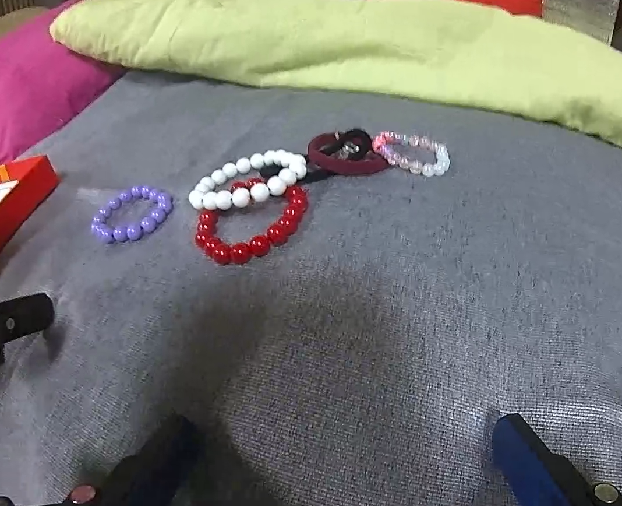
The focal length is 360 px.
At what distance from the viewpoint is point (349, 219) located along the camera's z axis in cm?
17.8

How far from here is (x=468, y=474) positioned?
0.278ft

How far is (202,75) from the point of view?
40.2cm

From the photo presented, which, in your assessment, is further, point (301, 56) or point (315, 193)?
point (301, 56)

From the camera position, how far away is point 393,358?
0.12m

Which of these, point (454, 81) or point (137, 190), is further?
point (454, 81)

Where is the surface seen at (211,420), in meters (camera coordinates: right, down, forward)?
(-0.035, 0.055, 0.108)

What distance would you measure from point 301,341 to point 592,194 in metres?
0.23

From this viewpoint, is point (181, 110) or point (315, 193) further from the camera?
point (181, 110)

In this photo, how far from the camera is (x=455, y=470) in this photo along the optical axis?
87 mm

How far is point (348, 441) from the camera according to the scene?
0.10 meters

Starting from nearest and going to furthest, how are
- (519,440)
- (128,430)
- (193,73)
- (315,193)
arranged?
1. (519,440)
2. (128,430)
3. (315,193)
4. (193,73)

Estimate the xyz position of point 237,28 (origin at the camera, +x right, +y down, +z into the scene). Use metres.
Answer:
(-0.085, -0.255, 0.339)

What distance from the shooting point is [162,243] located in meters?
0.18

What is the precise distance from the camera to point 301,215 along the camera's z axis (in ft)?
0.59

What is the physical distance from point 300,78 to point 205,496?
0.38 meters

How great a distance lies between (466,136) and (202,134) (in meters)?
0.21

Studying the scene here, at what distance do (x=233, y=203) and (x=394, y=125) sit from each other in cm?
14.8

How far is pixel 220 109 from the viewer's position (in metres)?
0.33

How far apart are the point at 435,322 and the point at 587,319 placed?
75 millimetres

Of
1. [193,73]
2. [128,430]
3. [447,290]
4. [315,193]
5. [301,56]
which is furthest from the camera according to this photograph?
[193,73]

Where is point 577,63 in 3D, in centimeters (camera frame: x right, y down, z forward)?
(27.3, -22.2, 26.5)

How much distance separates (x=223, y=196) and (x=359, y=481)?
0.479 feet
